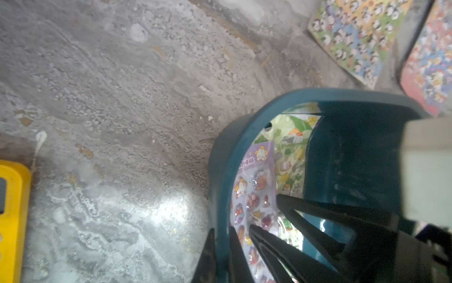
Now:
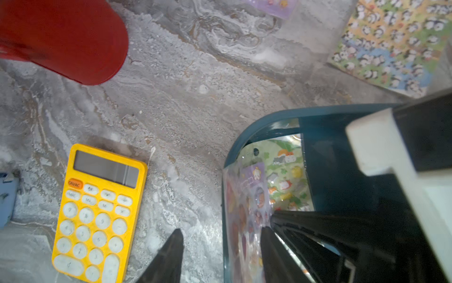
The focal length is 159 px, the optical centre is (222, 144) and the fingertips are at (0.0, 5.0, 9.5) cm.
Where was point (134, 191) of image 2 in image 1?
[4, 219]
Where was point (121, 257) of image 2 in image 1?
out of view
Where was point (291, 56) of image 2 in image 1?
[269, 9]
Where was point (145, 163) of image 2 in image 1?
[24, 165]
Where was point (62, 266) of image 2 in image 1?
out of view
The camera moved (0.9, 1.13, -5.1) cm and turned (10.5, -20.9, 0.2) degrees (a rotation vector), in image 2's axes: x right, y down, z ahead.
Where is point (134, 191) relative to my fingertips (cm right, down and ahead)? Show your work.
In image 1: (4, 219)
Lens distortion: small
Corrected for the turn = (4, 219) rotated by (-10.5, 20.9, -0.2) degrees = (109, 227)
Disparity in y = 227 - 191 = 36 px
Pixels from centre = 227 - 144 = 83 px
Depth = (focal length * move down - pixels from centre * move ahead) / disparity = (159 * 1.13 - 83 * (-5.1)) / 36 = (179.67 - (-423.3)) / 36 = 602.97 / 36 = 16.7 cm
Right of the camera ≈ -9.2 cm
Down from the camera ≈ 4.6 cm
From the fingertips = (right, down, depth) - fingertips = (-9.2, 4.6, 16.7) - (0.0, 5.0, 9.5) = (-9.2, -0.4, 7.2) cm
Between the fingers? no
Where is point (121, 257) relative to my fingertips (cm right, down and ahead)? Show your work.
In image 1: out of view, so can't triangulate
Depth by eye ≈ 17.0 cm
Right of the camera ≈ -10.8 cm
Down from the camera ≈ 11.3 cm
From the fingertips = (right, down, depth) - fingertips = (-10.8, 11.3, 17.0) - (0.0, 5.0, 9.5) = (-10.8, 6.3, 7.5) cm
Between the fingers? no
